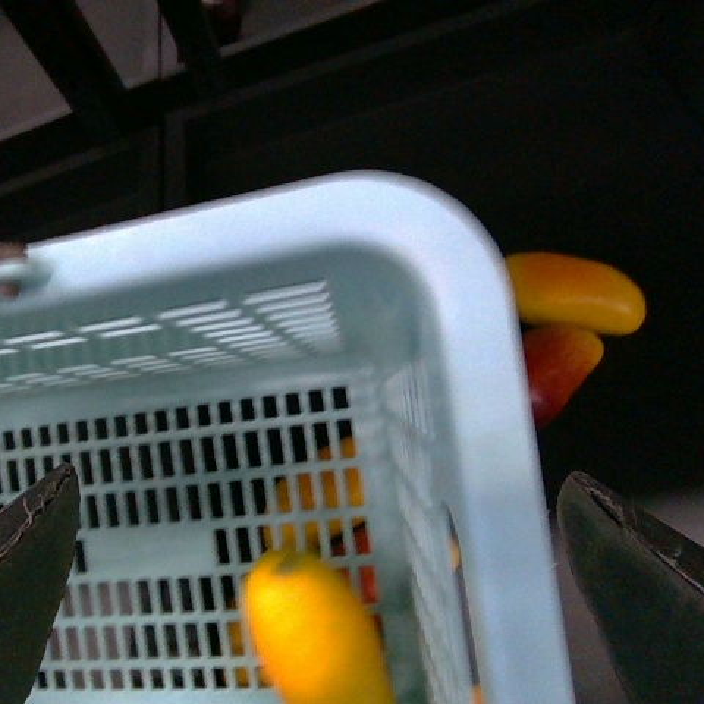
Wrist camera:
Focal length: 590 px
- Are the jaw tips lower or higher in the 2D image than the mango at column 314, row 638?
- In the 2D image, the jaw tips appear higher than the mango at column 314, row 638.
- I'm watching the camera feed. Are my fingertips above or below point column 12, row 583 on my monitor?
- The fingertips appear above point column 12, row 583 in the photo.
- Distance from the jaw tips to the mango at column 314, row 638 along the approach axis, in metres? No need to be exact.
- About 0.11 m.
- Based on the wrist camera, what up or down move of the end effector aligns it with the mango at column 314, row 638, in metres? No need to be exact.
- Looks like 0.20 m down.
